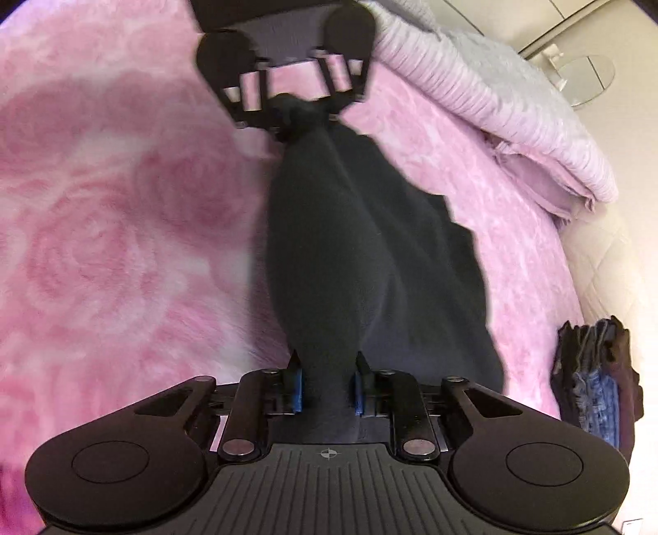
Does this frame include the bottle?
no
